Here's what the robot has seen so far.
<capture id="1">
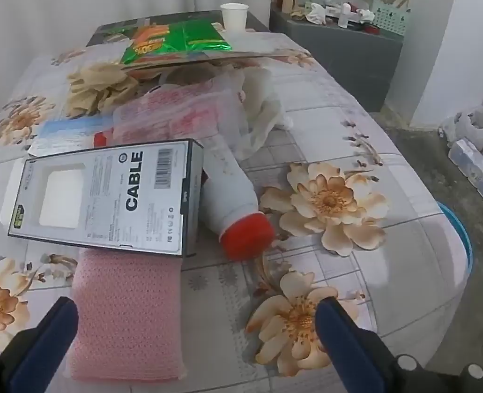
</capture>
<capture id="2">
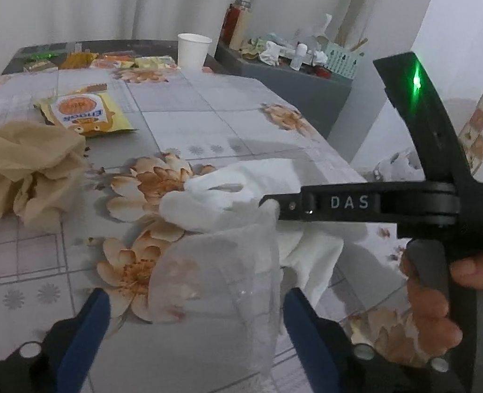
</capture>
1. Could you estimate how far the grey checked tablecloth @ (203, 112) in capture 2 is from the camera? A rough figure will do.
Around 14 in.
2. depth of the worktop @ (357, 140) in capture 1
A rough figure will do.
Around 13 in.
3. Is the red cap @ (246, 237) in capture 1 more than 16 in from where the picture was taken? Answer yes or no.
No.
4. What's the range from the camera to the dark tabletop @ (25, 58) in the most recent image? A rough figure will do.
Around 18 in.
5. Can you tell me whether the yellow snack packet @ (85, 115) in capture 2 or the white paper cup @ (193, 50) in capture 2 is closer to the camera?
The yellow snack packet.
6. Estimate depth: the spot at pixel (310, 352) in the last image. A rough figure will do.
Around 3 in.
